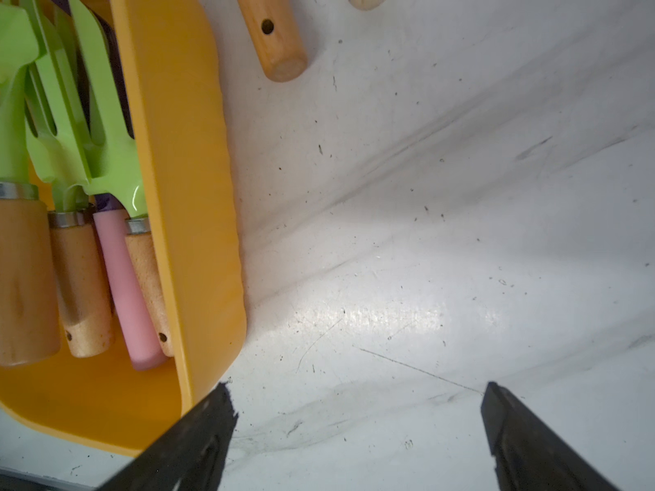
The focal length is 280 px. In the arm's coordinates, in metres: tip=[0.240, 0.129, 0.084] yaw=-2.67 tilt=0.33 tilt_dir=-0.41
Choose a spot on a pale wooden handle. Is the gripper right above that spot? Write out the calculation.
Pale wooden handle: at (271, 23)
Spot straight below the gripper: (390, 308)
Gap right in the image ≈ -0.054 m
Gap up in the image ≈ 0.134 m
Image right, in the arm's axes = (cos(yaw), sin(yaw)) = (cos(-2.67), sin(-2.67)) = (-0.891, -0.454)
Image up, in the arm's axes = (-sin(yaw), cos(yaw)) = (0.454, -0.891)
Move = gap right * image right + gap up * image up = -0.054 * (-0.891, -0.454) + 0.134 * (0.454, -0.891) = (0.109, -0.095) m
New position = tip + move = (0.240, 0.129) + (0.109, -0.095) = (0.349, 0.034) m
Distance to move = sqrt(0.109^2 + (-0.095)^2) = 0.145 m
Lined up (within 0.02 m)? 0.145 >= 0.02, so no
